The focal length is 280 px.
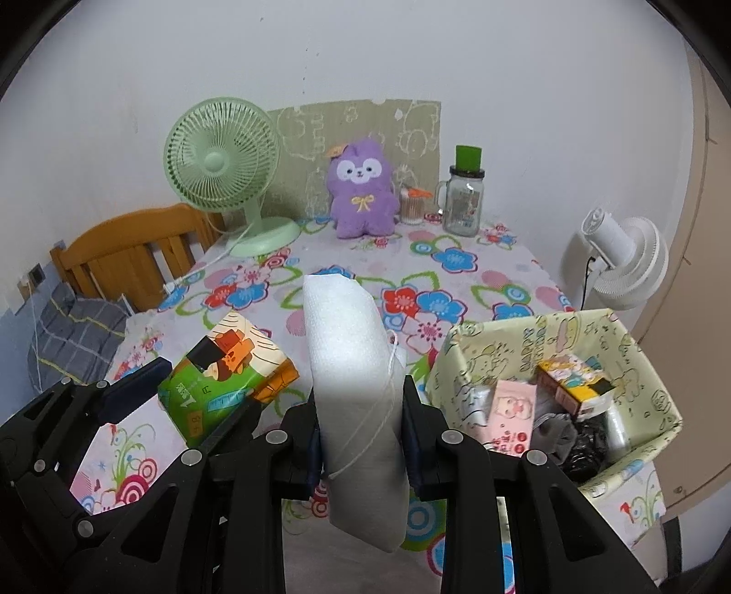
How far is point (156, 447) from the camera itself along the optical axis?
0.226m

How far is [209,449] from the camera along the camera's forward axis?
8.6cm

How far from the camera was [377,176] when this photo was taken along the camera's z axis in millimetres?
524

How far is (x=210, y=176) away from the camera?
38.3 cm

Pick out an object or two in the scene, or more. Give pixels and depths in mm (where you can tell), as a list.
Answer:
- floral tablecloth (462, 260): 476 mm
- green-and-orange tissue pack (228, 370): 130 mm
- pale patterned box (648, 389)

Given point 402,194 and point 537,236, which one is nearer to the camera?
point 402,194

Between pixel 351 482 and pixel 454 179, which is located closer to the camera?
pixel 351 482

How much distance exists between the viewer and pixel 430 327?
352 mm

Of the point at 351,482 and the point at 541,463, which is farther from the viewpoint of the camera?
the point at 351,482

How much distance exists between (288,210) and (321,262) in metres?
0.271

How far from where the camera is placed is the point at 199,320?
0.389m

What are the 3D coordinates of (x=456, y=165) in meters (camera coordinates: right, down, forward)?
(0.184, -0.291, 0.479)

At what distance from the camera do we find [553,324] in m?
0.212

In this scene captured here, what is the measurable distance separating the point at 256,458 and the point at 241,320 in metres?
0.098

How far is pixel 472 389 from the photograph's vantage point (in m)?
0.165

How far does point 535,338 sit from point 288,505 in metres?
0.262

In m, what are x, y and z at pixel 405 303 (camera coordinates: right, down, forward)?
(0.058, -0.014, 0.391)

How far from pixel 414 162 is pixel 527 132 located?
315 millimetres
